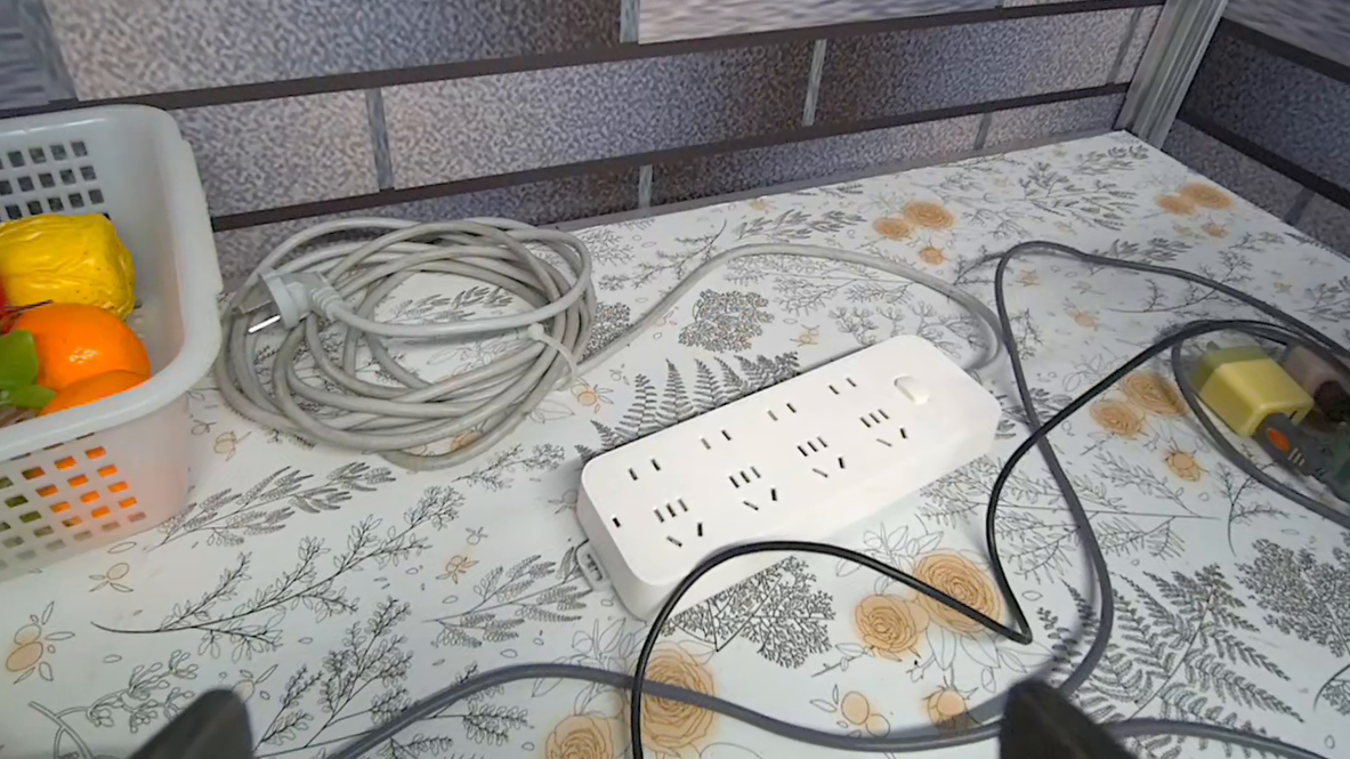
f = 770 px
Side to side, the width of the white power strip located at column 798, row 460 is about 8 cm.
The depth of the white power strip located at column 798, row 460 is 38 cm.
